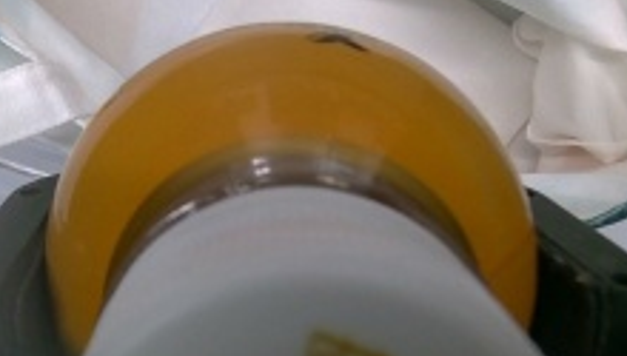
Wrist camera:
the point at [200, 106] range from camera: 77 millimetres
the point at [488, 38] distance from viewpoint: 306 millimetres
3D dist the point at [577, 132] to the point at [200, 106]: 219 millimetres
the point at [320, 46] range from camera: 81 millimetres
